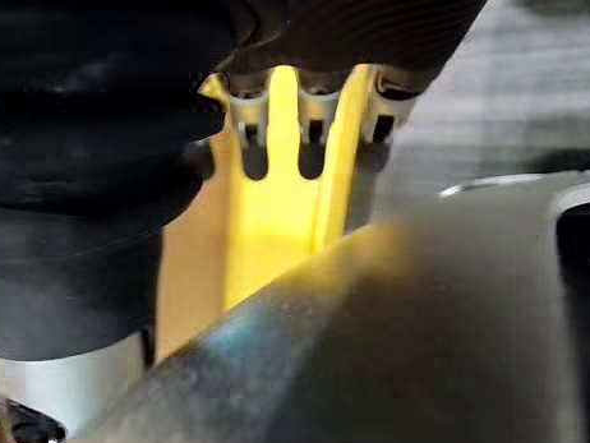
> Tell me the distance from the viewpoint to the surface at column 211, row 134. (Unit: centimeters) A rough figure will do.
It's about 7 cm away.
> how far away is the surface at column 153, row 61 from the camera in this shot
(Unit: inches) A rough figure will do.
Somewhere near 2 in.
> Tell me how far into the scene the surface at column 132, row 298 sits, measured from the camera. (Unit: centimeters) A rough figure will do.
The camera is 7 cm from the surface at column 132, row 298.
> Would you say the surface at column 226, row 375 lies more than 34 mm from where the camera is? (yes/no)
Yes
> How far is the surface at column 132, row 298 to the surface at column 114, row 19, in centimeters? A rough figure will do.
I get 5 cm.
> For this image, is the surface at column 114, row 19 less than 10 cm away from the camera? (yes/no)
Yes
